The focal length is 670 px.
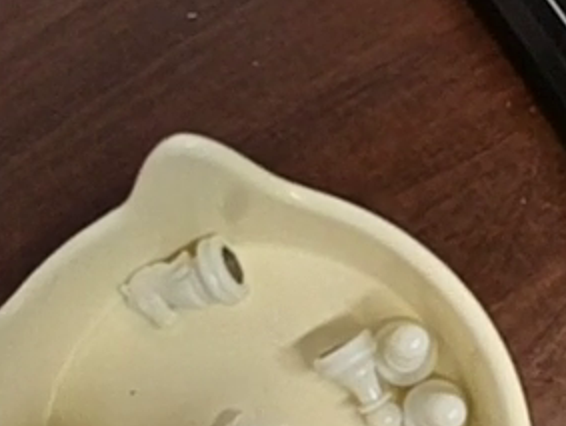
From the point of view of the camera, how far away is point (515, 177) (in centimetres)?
17.8

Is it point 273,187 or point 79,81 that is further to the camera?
point 79,81

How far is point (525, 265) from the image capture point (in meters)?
0.170

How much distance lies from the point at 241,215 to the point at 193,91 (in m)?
0.059

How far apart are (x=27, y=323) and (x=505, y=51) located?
150 mm

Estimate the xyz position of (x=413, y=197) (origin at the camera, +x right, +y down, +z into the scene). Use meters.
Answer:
(0.035, -0.004, 0.181)

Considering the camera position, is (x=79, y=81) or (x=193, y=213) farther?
(x=79, y=81)

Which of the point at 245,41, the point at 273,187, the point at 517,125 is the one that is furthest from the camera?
the point at 245,41

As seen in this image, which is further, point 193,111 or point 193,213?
point 193,111

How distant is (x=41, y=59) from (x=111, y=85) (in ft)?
0.101

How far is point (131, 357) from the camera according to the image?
0.168 m

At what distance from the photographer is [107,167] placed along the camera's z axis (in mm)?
197

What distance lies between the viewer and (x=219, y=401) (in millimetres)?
162

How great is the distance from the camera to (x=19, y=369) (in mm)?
151

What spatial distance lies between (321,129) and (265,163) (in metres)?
0.019

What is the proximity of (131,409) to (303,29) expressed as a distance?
12.1cm

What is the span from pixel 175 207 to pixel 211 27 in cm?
8.1

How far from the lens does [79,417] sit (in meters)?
0.165

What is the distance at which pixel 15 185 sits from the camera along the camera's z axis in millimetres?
200

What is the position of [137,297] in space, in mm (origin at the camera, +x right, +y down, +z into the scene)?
(-37, 21, 168)

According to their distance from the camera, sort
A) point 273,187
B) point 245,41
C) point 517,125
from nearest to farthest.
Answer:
point 273,187 < point 517,125 < point 245,41

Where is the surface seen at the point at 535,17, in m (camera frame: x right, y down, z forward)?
(0.070, -0.055, 0.174)

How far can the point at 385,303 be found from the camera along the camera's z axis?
0.530 ft
